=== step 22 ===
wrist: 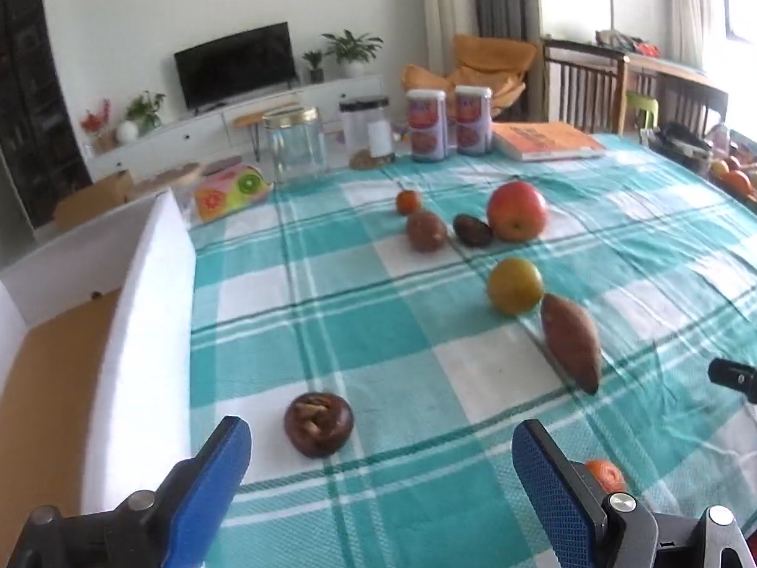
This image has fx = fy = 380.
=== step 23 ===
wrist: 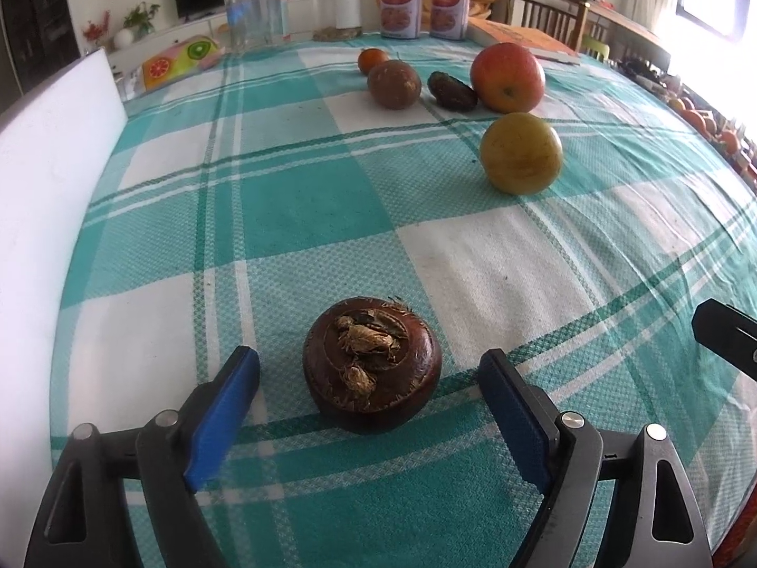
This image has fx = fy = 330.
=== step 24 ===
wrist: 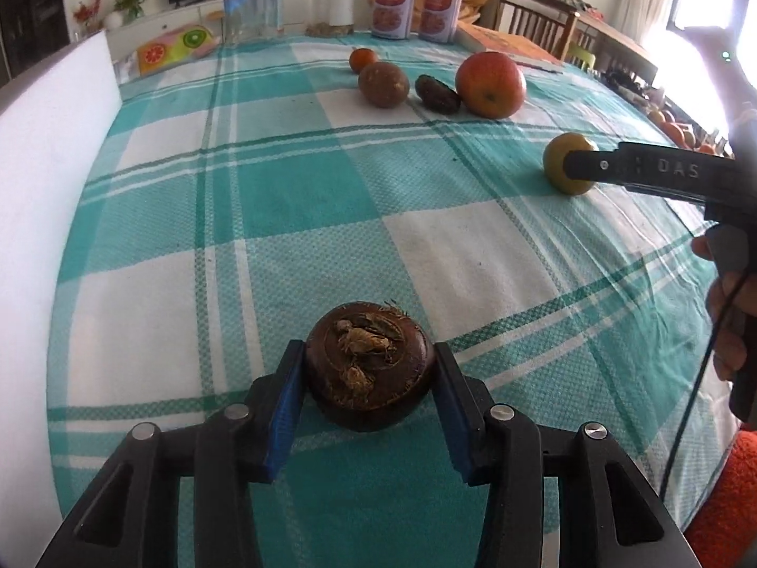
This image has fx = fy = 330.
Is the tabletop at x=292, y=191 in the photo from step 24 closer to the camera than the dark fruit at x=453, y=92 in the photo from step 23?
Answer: Yes.
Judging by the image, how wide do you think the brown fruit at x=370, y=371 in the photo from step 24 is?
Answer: About 4.1cm.
